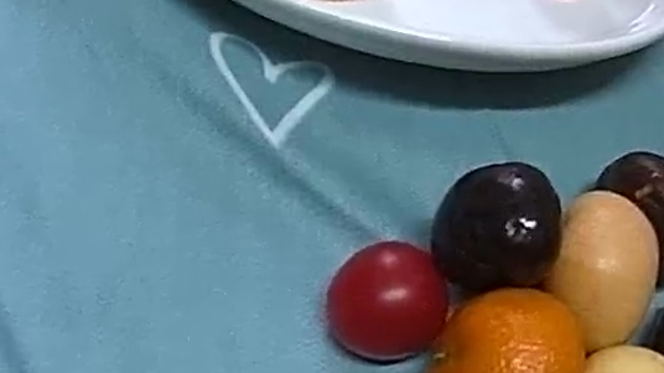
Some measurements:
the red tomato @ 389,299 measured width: 0.03 m
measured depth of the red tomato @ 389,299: 0.19 m
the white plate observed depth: 0.26 m
